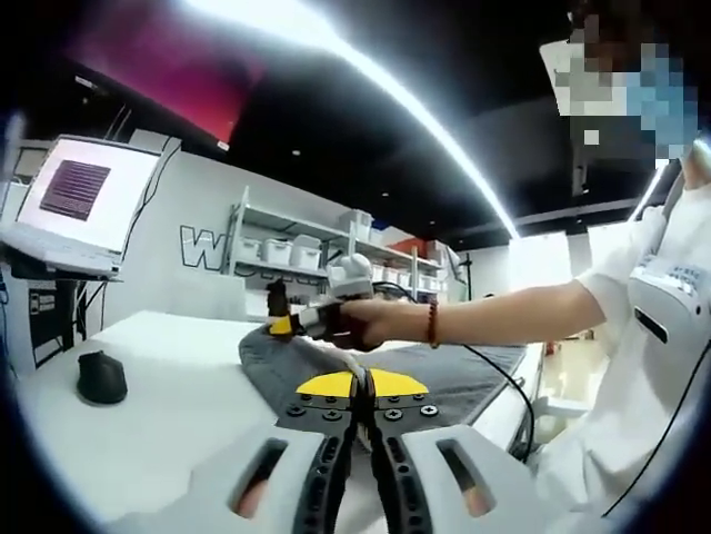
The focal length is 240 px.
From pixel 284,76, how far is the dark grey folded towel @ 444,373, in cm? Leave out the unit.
235.0
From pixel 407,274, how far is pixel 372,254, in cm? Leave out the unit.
75.6
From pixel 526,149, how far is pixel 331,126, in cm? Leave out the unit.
240.3
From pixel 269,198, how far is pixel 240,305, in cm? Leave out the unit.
221.0
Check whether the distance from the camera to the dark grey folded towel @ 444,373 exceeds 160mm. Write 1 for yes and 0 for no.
1
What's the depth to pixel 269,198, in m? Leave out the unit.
2.978
